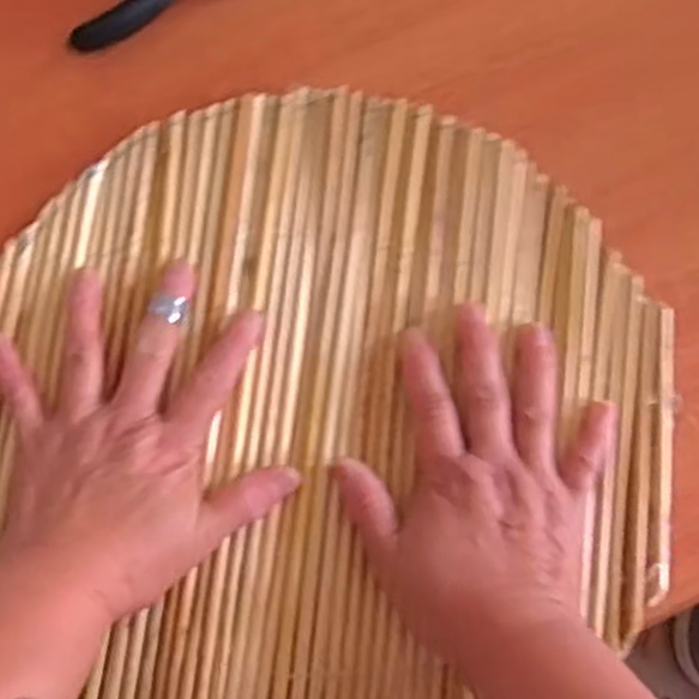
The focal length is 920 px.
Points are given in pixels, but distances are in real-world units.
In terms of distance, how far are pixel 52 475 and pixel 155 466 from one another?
0.150 ft

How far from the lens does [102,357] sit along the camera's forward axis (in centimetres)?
44.3

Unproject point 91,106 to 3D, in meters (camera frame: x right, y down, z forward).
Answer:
(-0.138, -0.130, 0.496)

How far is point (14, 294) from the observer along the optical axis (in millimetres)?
461

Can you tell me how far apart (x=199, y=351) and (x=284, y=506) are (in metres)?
0.088

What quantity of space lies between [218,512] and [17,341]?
136mm

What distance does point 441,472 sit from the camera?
0.425 metres

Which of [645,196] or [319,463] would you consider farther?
[645,196]

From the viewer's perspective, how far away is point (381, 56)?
50.4 cm

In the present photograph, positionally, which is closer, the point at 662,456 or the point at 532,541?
the point at 532,541

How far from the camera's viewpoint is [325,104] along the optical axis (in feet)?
1.592

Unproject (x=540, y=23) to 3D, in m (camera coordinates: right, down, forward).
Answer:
(0.103, -0.176, 0.504)

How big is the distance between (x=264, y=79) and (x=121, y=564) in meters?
0.266

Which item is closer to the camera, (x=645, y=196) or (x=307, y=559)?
(x=307, y=559)

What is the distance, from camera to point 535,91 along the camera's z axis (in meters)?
0.503

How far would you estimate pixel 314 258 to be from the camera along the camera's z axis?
0.470 meters

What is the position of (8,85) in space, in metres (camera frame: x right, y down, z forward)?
(-0.178, -0.138, 0.486)

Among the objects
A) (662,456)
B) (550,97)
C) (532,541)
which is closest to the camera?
(532,541)

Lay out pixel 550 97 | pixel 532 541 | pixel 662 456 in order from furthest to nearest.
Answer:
pixel 550 97 > pixel 662 456 > pixel 532 541

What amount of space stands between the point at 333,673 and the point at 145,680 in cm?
8.9

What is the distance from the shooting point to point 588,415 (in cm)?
45.5

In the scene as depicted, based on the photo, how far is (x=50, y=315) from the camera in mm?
459

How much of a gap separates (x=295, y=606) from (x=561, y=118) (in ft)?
0.962
